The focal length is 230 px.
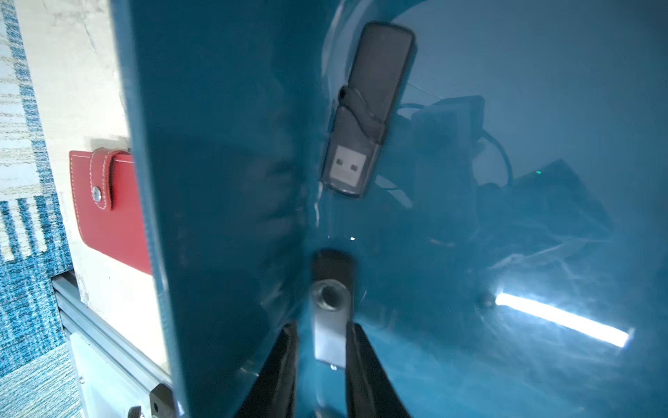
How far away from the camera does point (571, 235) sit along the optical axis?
0.068m

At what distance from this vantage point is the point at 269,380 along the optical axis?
6.6 cm

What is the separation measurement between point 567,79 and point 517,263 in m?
0.050

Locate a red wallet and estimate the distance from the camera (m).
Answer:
(108, 209), 0.150 m

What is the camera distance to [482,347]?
0.085m

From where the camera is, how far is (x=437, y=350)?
93 mm

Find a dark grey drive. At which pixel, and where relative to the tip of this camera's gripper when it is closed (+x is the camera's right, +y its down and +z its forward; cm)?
[364,108], offset (1.3, -7.9, -1.9)

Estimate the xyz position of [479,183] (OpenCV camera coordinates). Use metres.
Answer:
(0.049, -0.006, 0.074)

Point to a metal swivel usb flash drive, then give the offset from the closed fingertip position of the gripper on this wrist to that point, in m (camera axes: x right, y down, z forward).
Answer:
[331, 307], offset (0.003, -0.011, 0.000)

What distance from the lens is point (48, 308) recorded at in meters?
0.310

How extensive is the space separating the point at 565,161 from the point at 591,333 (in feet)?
0.165

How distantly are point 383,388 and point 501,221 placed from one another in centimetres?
5.9

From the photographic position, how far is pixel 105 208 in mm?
150

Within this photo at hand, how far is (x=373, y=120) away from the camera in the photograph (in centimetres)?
7.6

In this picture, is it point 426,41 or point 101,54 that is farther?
point 101,54

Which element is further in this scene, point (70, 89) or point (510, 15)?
point (70, 89)

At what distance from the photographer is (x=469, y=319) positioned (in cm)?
8.5

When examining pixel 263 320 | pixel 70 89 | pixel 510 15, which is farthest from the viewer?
pixel 70 89

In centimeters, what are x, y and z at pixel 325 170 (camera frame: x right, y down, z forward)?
(0.0, -1.1, 8.6)
